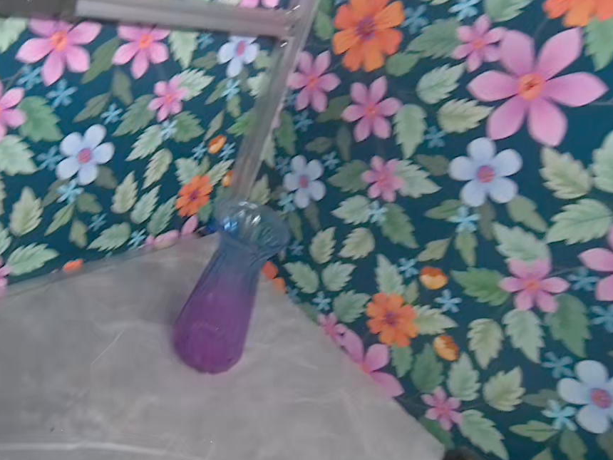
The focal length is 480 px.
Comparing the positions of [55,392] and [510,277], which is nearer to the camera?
[55,392]

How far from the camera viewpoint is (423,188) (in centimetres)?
77.4

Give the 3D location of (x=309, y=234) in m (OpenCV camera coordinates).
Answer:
(-0.004, 0.008, 0.929)

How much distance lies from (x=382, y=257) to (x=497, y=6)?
1.275 ft

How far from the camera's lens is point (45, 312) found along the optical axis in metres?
0.643

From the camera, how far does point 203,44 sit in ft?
2.354

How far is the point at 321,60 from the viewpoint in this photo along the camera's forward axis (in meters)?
0.831

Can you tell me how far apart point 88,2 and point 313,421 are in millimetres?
603

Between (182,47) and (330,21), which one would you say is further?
(330,21)

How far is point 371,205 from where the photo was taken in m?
0.835

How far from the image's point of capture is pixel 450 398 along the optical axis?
0.824 metres

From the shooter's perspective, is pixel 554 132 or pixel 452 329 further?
pixel 452 329

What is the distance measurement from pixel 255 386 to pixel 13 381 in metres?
0.331

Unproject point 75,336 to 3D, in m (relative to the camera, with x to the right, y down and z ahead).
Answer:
(-0.329, 0.140, 0.634)

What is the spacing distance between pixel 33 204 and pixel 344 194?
509 millimetres

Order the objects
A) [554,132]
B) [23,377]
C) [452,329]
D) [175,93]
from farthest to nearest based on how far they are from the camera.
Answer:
[452,329]
[175,93]
[554,132]
[23,377]

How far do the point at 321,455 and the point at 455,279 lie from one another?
0.313 meters

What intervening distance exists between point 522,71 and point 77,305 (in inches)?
27.09

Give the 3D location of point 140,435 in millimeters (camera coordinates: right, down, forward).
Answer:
(-207, 235, 570)

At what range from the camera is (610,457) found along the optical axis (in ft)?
2.333

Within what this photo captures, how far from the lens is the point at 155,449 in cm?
56.4

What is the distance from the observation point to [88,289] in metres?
0.711

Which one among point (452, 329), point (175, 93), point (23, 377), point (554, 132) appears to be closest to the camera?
point (23, 377)
